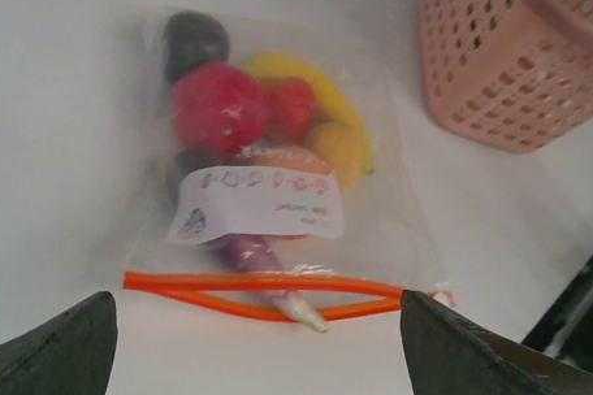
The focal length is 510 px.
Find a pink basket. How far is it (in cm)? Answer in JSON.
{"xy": [540, 42], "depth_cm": 42.0}
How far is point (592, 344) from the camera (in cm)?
48.7
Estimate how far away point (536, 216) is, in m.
0.546
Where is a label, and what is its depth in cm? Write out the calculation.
Location: (225, 200)
Edges: (178, 206), (339, 199)
Size in the image = √((339 - 178)² + (206 - 199)²) = 161 px
Physical size ≈ 11.6 cm
Distance = focal length × physical size / size in the image = 510 × 11.6 / 161 = 36.7 cm
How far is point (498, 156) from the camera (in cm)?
56.5
